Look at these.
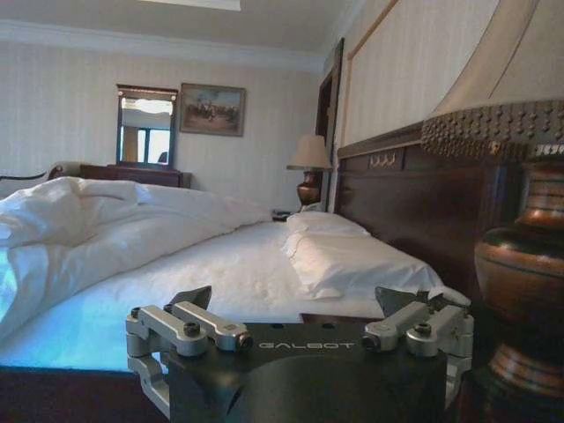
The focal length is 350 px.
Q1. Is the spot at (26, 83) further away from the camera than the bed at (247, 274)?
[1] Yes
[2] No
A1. 1

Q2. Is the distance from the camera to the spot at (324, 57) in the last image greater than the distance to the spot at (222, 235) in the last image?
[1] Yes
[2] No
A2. 1

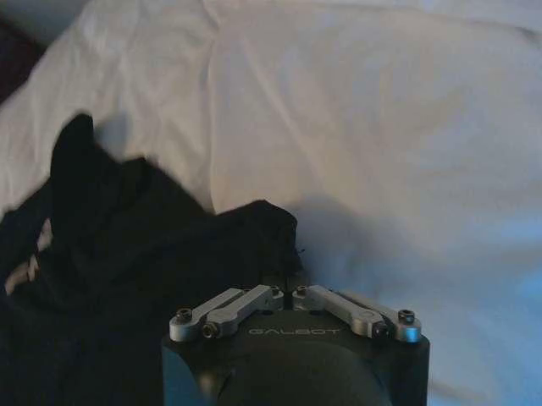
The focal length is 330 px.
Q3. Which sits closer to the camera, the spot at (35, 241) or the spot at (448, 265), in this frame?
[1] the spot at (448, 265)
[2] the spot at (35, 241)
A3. 1

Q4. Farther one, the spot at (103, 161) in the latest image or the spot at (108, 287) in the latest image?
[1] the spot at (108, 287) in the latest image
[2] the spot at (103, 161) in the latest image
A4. 2

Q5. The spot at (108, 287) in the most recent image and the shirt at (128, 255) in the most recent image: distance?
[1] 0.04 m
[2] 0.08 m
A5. 1

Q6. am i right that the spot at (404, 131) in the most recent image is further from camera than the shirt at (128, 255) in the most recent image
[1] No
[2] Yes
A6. 1

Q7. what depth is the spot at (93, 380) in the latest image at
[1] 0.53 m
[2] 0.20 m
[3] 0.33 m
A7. 3

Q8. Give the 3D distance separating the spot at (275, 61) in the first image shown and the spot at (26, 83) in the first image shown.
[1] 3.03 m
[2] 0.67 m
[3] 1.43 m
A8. 1

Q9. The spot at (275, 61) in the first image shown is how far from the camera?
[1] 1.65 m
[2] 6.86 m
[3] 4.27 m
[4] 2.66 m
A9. 3

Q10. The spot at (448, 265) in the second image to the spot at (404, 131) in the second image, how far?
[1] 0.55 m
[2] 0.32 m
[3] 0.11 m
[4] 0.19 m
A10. 3

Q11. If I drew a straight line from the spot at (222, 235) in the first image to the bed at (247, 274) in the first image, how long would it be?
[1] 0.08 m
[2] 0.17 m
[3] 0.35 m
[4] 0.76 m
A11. 4

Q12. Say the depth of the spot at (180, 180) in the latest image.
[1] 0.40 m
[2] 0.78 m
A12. 1

